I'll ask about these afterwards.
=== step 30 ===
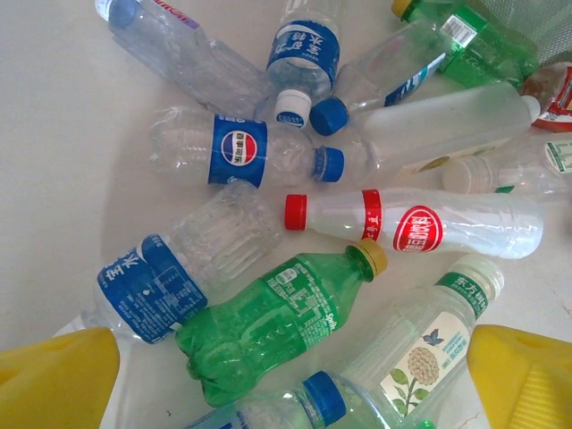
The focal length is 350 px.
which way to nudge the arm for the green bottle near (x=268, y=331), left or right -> Left, judging by the image.
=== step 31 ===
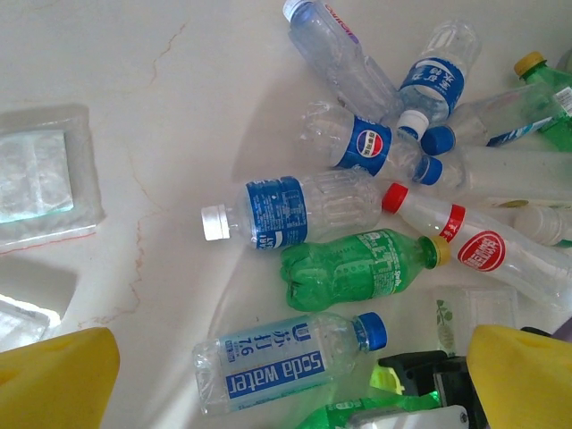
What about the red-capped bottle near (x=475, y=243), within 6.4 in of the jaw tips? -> Nope
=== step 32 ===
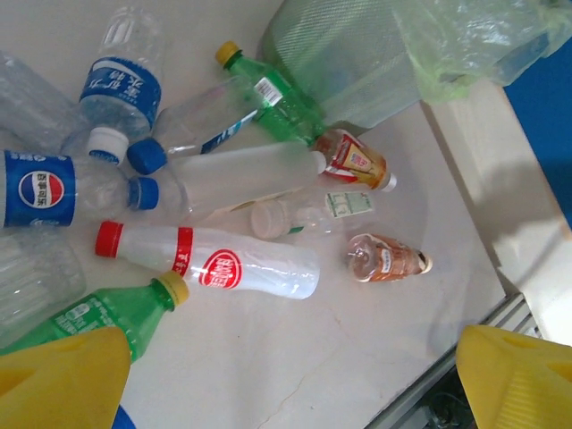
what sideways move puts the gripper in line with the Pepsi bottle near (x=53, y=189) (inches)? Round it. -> Something like 7 in to the left.
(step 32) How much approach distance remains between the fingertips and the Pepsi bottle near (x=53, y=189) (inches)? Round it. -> It's 6 in.
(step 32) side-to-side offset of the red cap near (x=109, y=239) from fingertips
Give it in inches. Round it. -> Should be 6 in to the left.
